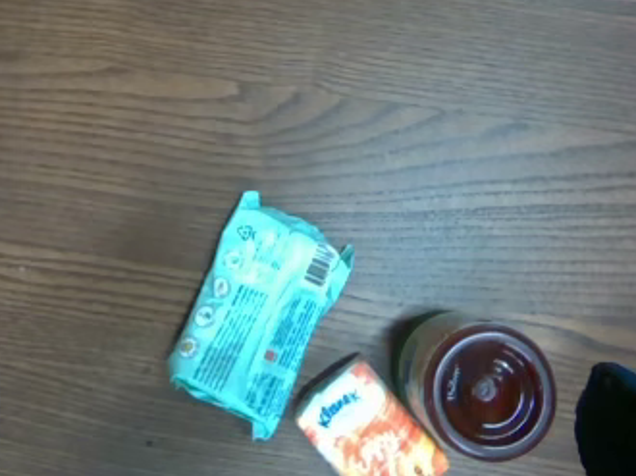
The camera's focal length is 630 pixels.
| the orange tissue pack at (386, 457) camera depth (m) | 0.34 |
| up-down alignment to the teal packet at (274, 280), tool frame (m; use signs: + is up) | -0.15 |
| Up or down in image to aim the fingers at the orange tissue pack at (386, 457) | down |
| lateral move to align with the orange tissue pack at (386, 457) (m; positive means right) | +0.06 |
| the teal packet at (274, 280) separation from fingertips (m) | 0.27 |
